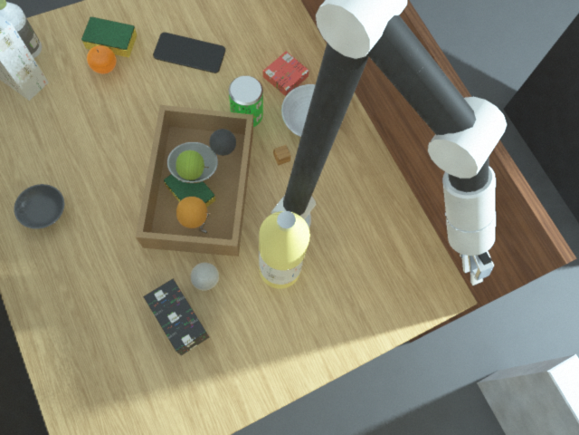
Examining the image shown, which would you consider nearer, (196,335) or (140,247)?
(196,335)

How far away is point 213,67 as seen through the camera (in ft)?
4.406

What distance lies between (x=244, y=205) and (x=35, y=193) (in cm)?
43.5

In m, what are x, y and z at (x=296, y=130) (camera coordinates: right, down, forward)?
(0.016, -0.201, 1.292)

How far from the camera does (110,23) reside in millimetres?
1337

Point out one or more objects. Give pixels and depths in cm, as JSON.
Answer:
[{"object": "ball", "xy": [204, 276], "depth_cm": 112.5}, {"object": "bottle", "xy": [282, 248], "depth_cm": 94.4}, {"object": "sponge", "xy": [109, 35], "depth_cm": 132.5}]

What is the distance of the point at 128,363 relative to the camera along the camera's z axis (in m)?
1.116

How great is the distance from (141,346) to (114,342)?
0.176 ft

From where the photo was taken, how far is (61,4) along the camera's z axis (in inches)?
82.93

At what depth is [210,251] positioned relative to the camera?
1.181 meters

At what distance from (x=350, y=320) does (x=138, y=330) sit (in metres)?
0.428

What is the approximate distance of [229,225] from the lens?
1.219 m

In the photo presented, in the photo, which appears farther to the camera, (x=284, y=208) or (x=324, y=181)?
(x=324, y=181)

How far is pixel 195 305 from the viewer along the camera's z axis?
1.160 meters

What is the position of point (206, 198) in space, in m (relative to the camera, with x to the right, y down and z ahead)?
(-0.175, -0.039, 1.202)

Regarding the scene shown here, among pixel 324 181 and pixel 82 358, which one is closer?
pixel 82 358

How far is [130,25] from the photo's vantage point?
1.338m

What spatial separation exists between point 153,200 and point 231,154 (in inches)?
8.00
